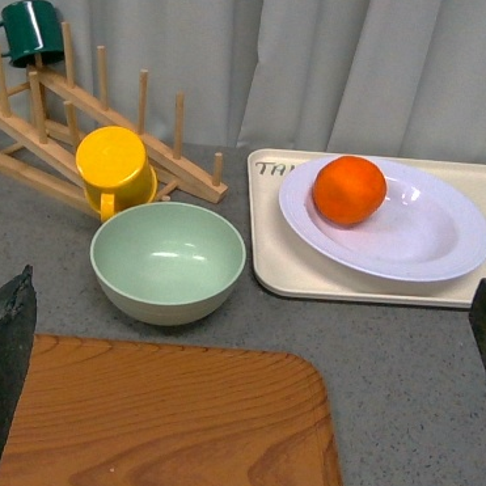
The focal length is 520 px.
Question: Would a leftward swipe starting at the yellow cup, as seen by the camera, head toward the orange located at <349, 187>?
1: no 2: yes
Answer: 1

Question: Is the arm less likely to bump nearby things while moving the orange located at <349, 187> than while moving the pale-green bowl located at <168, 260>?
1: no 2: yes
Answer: 2

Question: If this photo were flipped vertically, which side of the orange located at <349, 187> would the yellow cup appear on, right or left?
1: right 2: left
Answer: 2

